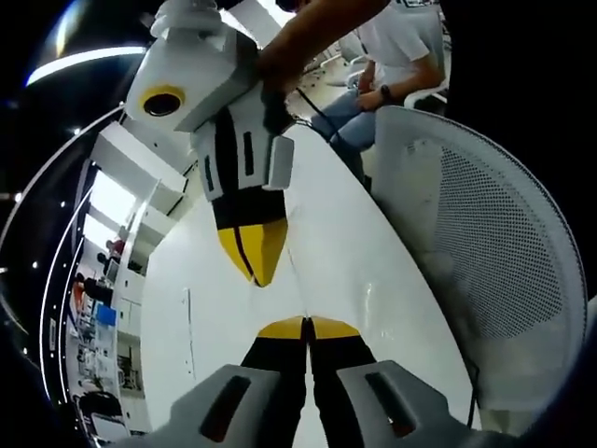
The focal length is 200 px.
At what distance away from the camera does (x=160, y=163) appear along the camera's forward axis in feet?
11.658

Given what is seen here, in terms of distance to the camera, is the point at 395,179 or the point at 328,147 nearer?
the point at 395,179

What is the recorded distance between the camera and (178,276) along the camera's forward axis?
624 mm

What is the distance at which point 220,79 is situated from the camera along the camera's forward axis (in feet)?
0.255

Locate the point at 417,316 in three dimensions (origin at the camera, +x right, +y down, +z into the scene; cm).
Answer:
(15.6, 12.6, 21.8)

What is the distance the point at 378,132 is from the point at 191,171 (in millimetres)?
5371

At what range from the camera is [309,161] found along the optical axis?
20.17 inches

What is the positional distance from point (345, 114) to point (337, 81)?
1.107 meters

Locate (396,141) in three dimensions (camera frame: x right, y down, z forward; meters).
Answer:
(0.133, -0.120, 0.243)

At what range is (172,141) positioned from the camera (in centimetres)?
376.8

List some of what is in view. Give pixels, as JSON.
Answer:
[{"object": "seated person", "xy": [396, 56]}]

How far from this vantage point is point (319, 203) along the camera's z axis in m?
0.417

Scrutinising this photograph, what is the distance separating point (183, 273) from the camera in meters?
0.609

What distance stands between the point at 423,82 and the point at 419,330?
738mm

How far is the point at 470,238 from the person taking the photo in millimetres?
181

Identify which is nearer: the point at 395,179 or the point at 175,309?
the point at 395,179

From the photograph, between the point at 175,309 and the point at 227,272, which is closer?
the point at 227,272

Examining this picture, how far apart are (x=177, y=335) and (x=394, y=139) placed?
0.761 meters
